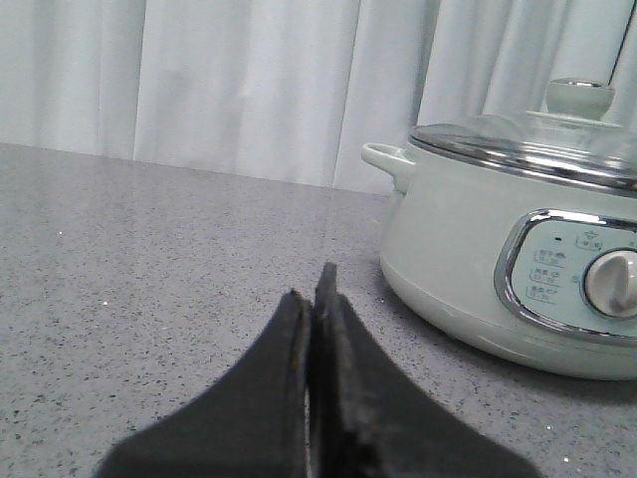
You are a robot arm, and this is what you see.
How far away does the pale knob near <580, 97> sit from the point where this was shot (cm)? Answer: 36.1
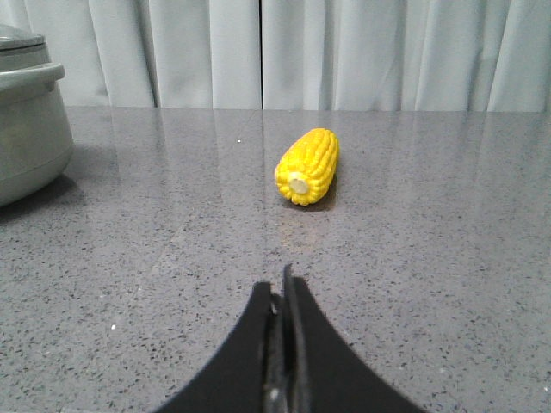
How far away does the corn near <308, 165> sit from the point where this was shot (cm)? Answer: 37.2
